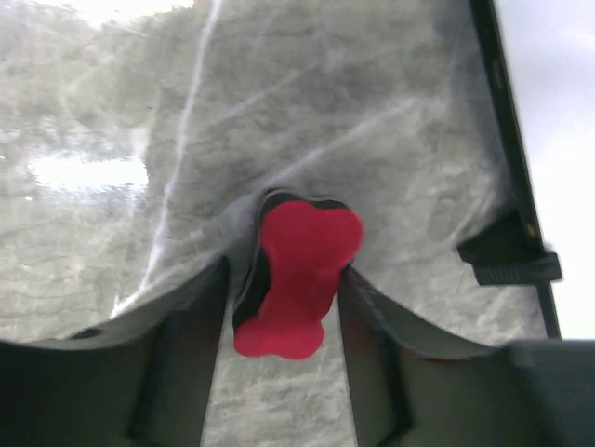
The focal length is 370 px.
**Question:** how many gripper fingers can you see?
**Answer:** two

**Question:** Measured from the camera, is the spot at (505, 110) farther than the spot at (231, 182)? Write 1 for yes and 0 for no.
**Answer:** 0

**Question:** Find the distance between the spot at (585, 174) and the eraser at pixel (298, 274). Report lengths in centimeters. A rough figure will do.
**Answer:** 10 cm

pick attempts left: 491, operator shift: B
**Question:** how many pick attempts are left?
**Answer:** 491 attempts

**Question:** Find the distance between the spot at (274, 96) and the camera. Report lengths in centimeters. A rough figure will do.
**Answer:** 13 cm

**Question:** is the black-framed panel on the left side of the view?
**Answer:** no, it's on the right

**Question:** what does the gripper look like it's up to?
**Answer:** probably picking up the small item between its fingers

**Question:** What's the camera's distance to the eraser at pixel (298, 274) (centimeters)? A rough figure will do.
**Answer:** 13 cm

